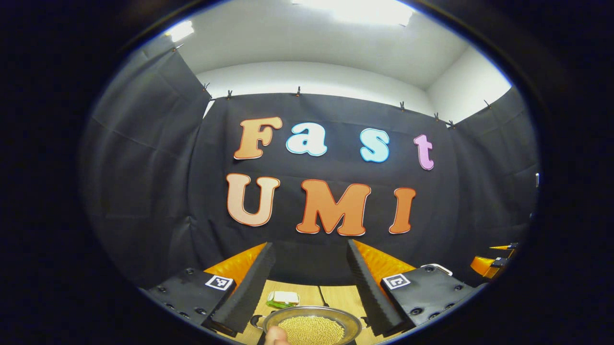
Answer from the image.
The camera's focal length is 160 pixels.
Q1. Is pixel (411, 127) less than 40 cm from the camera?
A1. no

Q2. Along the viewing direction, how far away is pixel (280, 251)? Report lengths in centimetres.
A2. 69.9

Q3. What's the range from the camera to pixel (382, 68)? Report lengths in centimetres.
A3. 180.7

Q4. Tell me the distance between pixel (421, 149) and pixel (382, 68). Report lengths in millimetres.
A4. 2246

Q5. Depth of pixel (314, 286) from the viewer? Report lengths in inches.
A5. 24.4

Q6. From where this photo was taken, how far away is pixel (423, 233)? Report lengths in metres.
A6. 0.636

